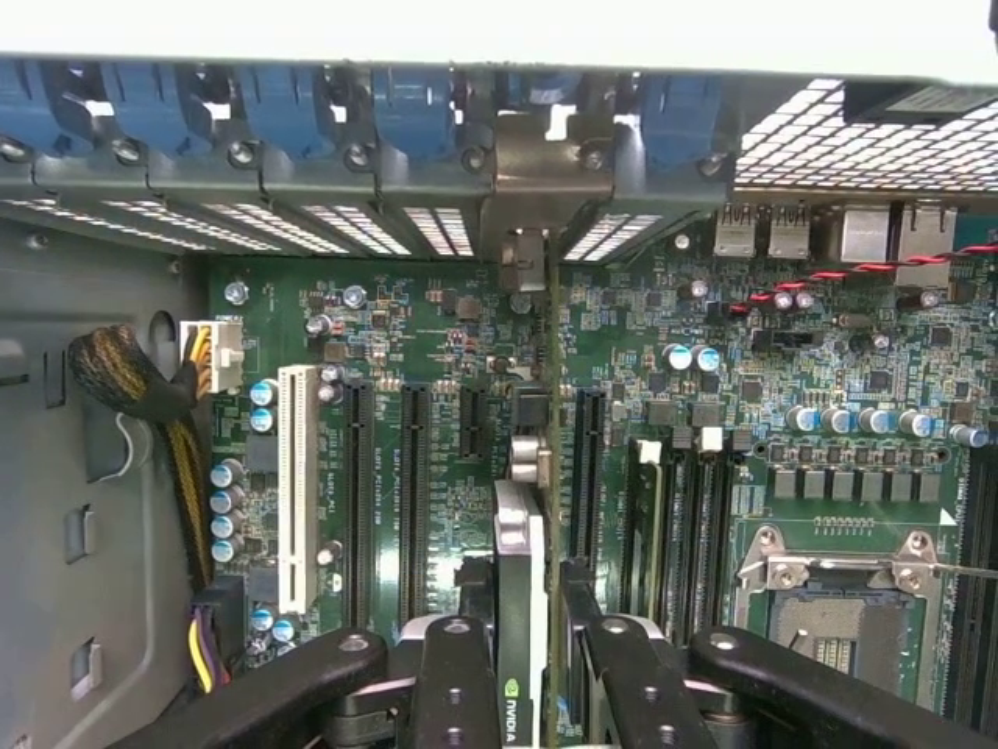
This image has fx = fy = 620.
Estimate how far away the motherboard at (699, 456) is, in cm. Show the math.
True size ≈ 27.5 cm
Opposite edges: (215, 426), (968, 474)
Apparent size = sqrt((968 - 215)^2 + (474 - 426)^2) = 755 px
Depth = focal length * true size / apparent size = 620 * 27.5 / 755 = 22.6 cm
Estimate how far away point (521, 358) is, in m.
0.219
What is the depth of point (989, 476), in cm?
22.0
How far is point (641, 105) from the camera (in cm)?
9.6
